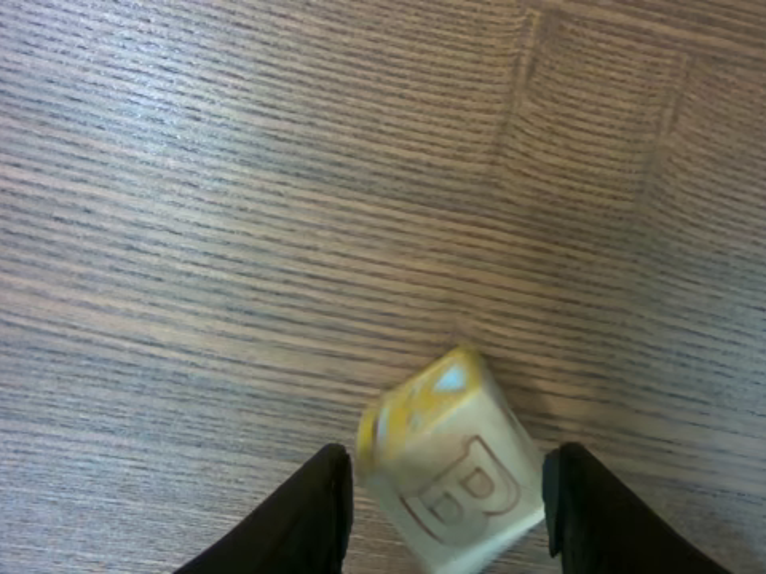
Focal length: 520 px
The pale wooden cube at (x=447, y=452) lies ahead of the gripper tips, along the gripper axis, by 0.9 centimetres.
